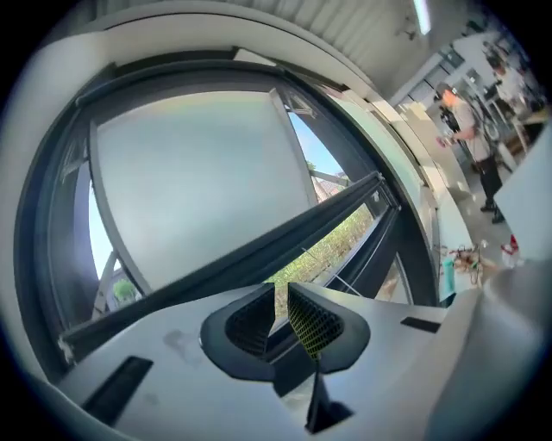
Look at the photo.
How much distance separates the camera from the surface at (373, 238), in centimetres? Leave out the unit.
24.5
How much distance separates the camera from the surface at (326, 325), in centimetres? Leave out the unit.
6.1
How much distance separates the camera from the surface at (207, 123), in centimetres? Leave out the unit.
38.5
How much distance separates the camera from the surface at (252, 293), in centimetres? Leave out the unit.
8.5
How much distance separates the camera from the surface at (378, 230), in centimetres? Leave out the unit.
26.3
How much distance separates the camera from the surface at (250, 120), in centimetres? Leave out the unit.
47.5
